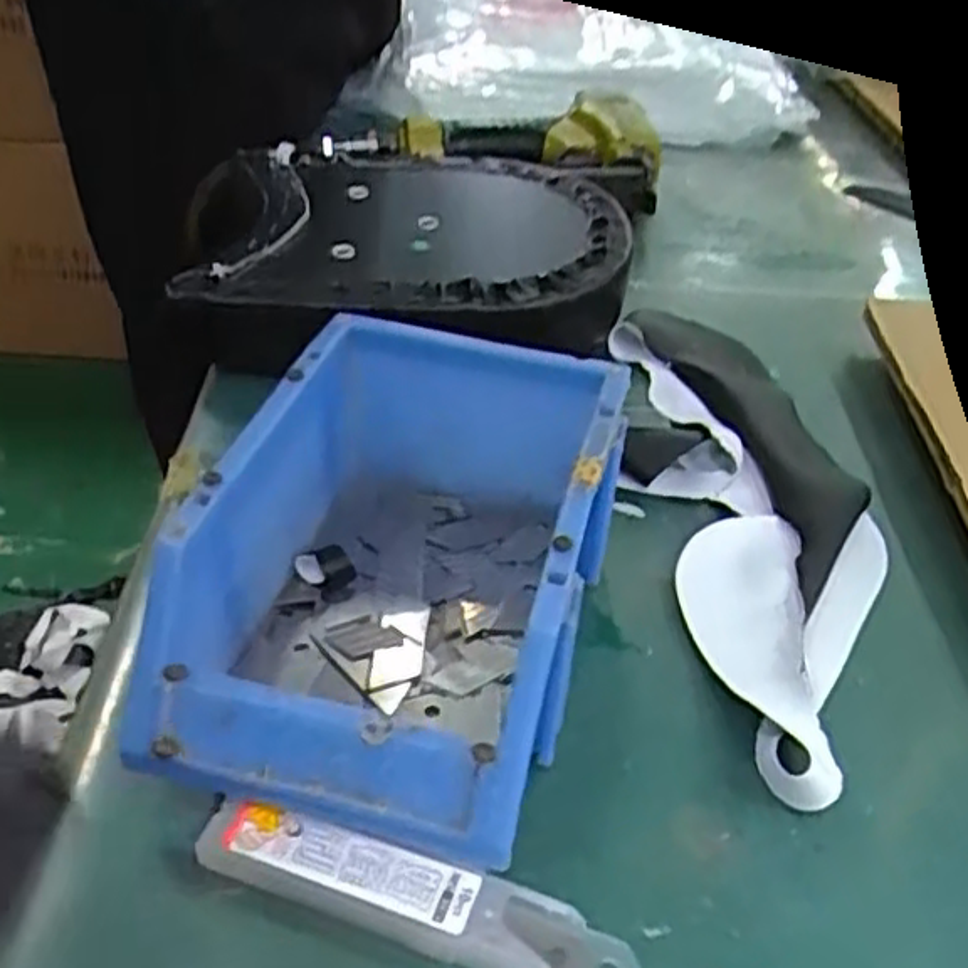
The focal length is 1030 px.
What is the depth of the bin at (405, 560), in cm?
35.1
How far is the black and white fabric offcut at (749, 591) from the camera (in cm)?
43.5
